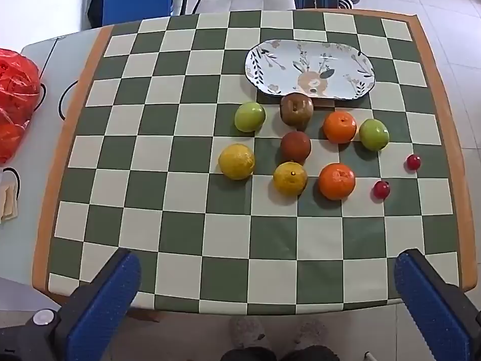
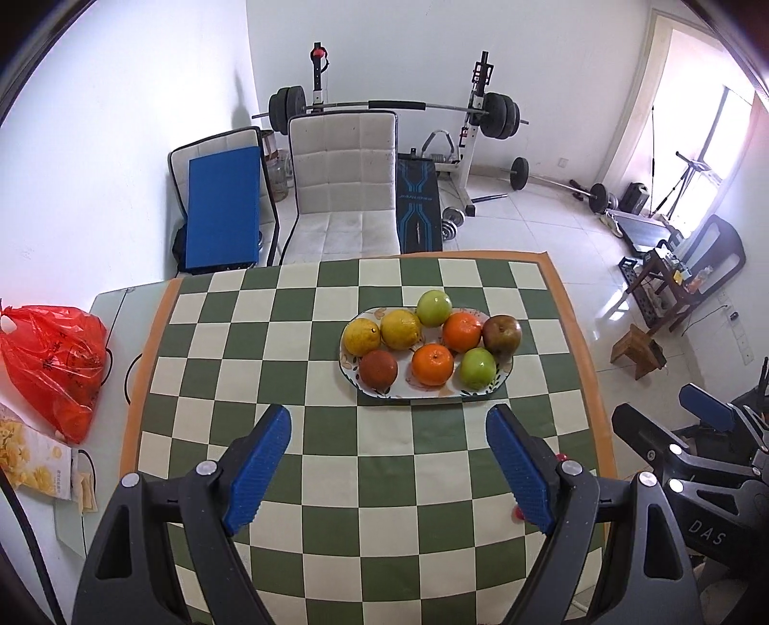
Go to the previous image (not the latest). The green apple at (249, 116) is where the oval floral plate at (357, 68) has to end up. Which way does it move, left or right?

left

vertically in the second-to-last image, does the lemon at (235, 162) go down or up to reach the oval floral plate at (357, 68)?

up

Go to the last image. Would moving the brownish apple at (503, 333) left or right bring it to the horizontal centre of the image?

left

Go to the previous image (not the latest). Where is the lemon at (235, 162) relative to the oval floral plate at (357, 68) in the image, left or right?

left

